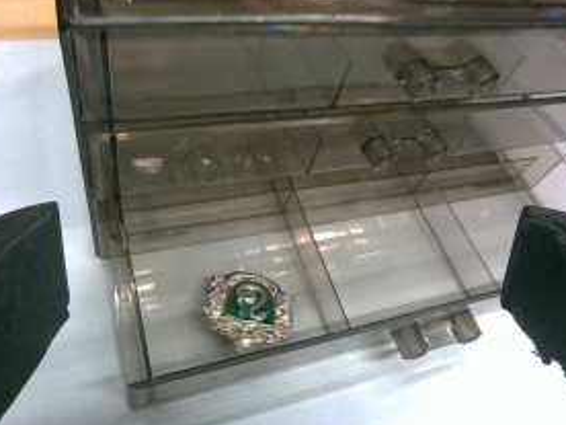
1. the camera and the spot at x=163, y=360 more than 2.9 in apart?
yes
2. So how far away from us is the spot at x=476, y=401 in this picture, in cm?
18.3 cm
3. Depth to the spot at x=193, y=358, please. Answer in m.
0.163 m
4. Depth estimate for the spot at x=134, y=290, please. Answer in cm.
16.6 cm
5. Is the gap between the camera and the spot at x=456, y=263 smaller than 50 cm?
yes
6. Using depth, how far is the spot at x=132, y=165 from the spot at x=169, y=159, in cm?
1.2 cm
